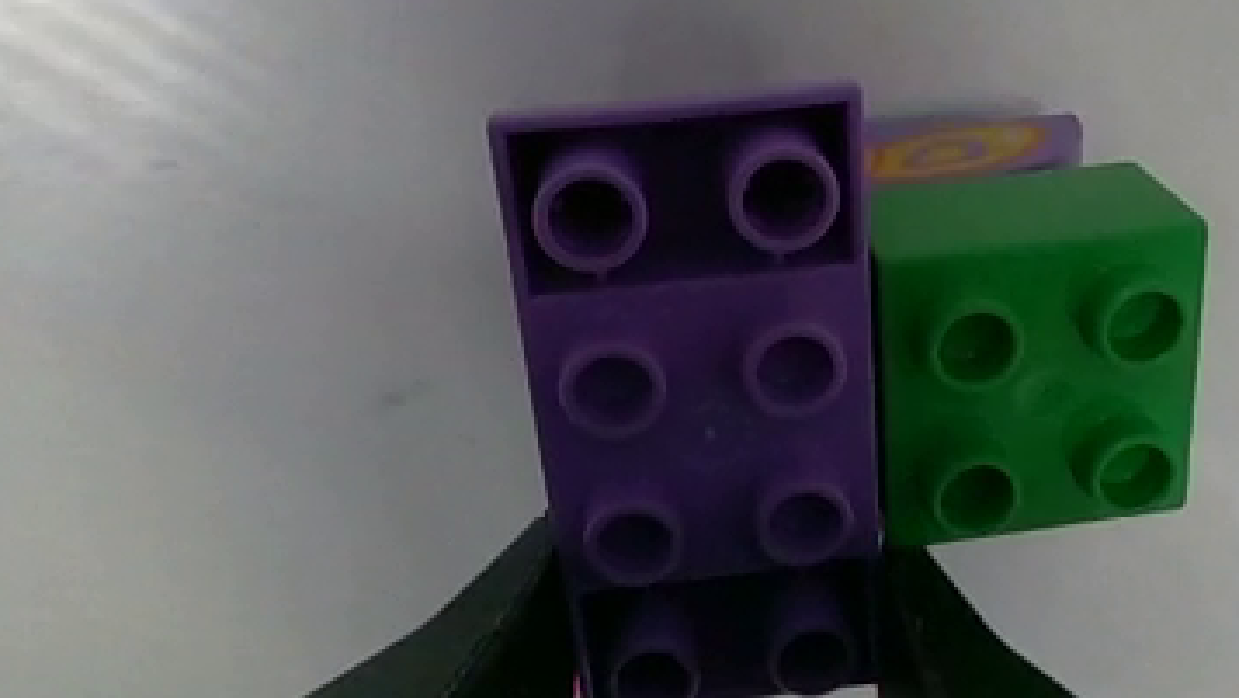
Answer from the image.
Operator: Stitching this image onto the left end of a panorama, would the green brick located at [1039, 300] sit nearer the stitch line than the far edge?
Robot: Yes
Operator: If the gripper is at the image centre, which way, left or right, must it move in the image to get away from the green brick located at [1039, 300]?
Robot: Left
